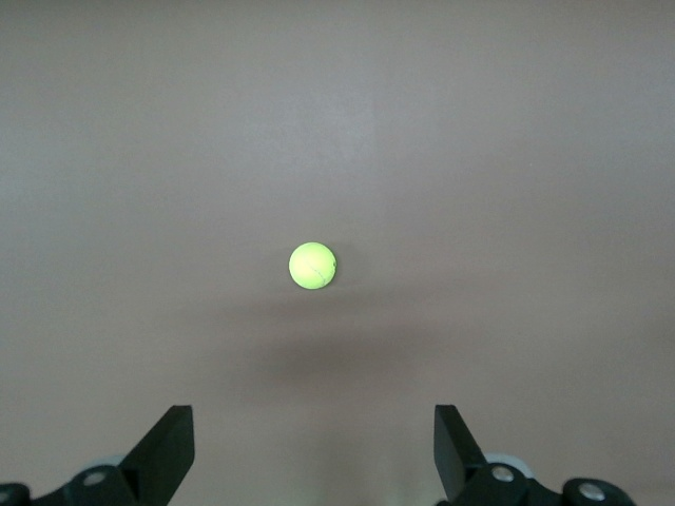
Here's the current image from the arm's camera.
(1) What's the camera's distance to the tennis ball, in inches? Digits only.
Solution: 21.7
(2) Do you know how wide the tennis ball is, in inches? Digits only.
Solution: 2.5
